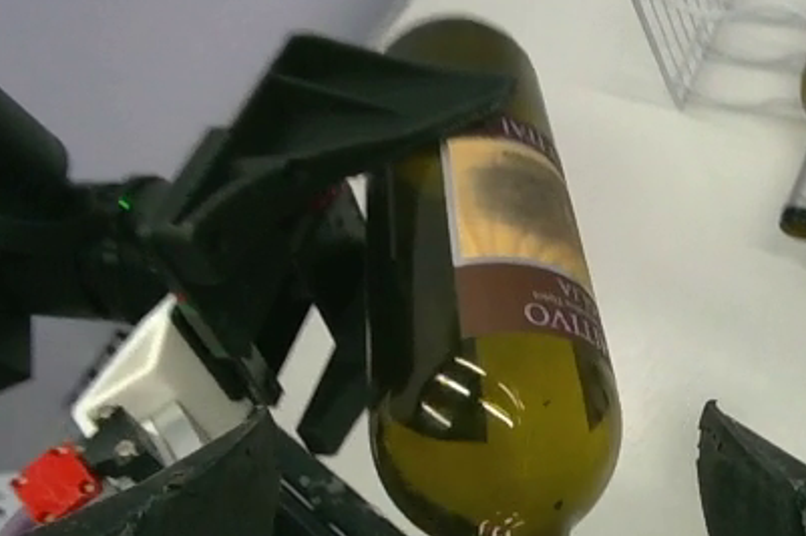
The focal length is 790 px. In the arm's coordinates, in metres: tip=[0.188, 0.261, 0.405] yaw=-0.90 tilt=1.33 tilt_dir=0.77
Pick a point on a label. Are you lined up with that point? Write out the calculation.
Label: at (523, 280)
Spot straight below the gripper: (590, 502)
Gap right in the image ≈ -0.012 m
Gap up in the image ≈ 0.062 m
Image right, in the arm's axes = (cos(yaw), sin(yaw)) = (cos(-0.90), sin(-0.90)) = (0.622, -0.783)
Image up, in the arm's axes = (-sin(yaw), cos(yaw)) = (0.783, 0.622)
Move = gap right · image right + gap up · image up = -0.012 · (0.622, -0.783) + 0.062 · (0.783, 0.622) = (0.041, 0.048) m
New position = tip + move = (0.188, 0.261) + (0.041, 0.048) = (0.229, 0.309) m
Length of the move = √(0.041² + 0.048²) = 0.063 m
Lined up (within 0.02 m)? 0.063 ≥ 0.02, so no
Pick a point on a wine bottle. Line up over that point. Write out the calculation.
Wine bottle: at (493, 380)
Spot straight below the gripper: (590, 502)
Gap right in the image ≈ -0.018 m
Gap up in the image ≈ 0.030 m
Image right, in the arm's axes = (cos(yaw), sin(yaw)) = (cos(-0.90), sin(-0.90)) = (0.622, -0.783)
Image up, in the arm's axes = (-sin(yaw), cos(yaw)) = (0.783, 0.622)
Move = gap right · image right + gap up · image up = -0.018 · (0.622, -0.783) + 0.030 · (0.783, 0.622) = (0.012, 0.033) m
New position = tip + move = (0.188, 0.261) + (0.012, 0.033) = (0.200, 0.294) m
Length of the move = √(0.012² + 0.033²) = 0.035 m
Already lined up (within 0.02 m)? 0.035 ≥ 0.02, so no
